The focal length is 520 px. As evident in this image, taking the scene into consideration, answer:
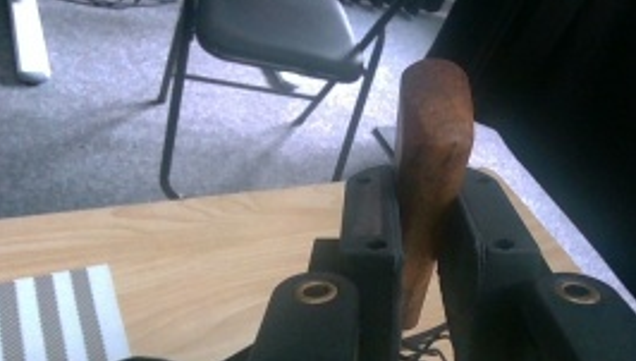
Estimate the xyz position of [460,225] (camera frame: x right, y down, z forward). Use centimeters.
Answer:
(2.4, 0.8, 8.7)

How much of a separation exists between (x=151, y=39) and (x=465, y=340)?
1811 millimetres

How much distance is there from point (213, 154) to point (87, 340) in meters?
1.091

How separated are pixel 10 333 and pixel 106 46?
1.441 meters

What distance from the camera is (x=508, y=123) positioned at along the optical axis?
65.86 inches

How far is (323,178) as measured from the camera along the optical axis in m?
1.498

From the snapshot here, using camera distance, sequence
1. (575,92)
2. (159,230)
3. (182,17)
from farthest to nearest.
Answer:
1. (575,92)
2. (182,17)
3. (159,230)

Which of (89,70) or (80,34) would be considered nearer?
(89,70)

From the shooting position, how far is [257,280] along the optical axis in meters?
0.442

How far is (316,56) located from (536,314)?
109.2cm

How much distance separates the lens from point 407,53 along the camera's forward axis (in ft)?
7.477

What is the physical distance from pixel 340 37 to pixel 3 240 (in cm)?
93.8

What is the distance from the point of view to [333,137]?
1.653 meters

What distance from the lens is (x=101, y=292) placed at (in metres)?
0.392

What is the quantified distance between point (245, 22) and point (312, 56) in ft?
0.501

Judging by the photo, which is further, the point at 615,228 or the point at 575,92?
the point at 575,92

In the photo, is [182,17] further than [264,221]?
Yes

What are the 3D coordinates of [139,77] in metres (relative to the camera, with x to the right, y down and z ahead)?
(-0.514, -0.299, 1.576)

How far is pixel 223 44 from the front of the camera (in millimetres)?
1057

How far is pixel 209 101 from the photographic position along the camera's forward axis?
158.3 cm

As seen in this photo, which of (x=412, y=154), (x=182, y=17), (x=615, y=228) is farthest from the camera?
(x=615, y=228)

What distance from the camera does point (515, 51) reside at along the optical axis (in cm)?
152.7

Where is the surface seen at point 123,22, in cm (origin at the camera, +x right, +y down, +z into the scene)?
(-62.2, -50.8, 175.0)
